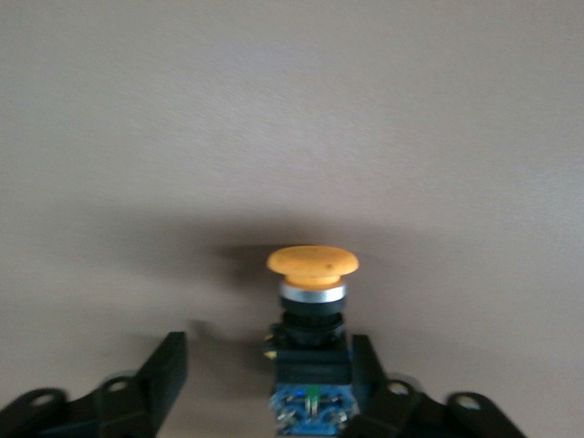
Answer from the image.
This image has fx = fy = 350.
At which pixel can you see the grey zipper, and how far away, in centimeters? I don't see a grey zipper.
Is the camera more than 40 centimetres away from the point at <63, 337>? No.
Point to the button, then give the depth in centimeters. <312, 265>, 14 centimetres
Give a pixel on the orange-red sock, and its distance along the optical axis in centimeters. I can't find the orange-red sock in this picture.
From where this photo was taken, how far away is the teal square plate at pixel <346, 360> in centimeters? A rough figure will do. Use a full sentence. I can't answer that: there isn't a teal square plate in the photo.
